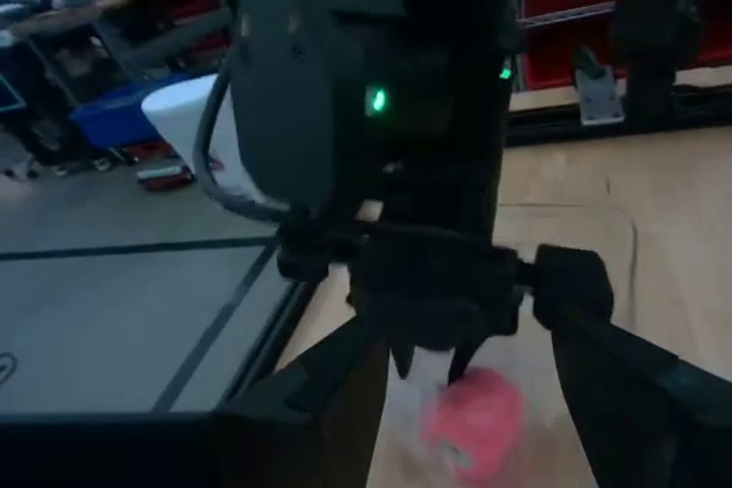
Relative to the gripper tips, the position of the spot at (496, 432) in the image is lower.
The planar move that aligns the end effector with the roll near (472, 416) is 1 cm to the right and 13 cm down.
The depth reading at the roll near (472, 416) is 27 cm.
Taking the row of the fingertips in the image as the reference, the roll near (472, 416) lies below it.
